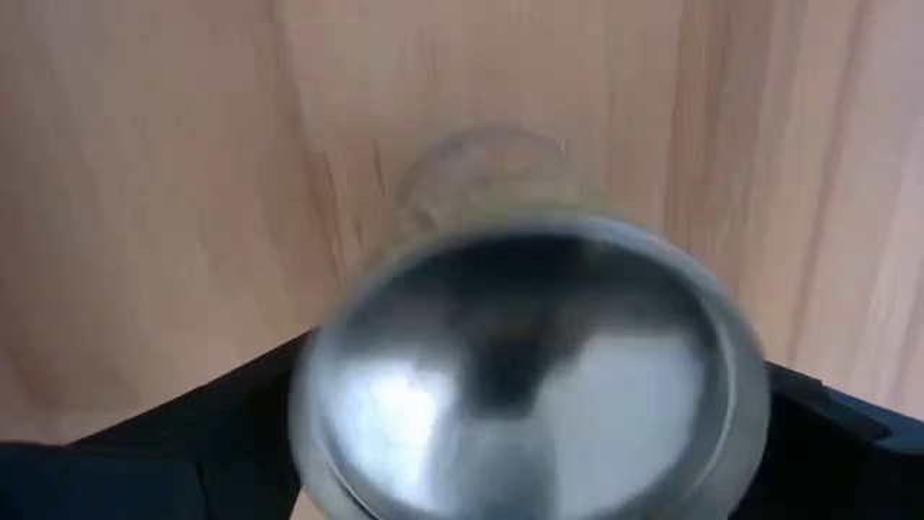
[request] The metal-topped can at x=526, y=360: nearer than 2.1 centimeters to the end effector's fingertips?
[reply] no
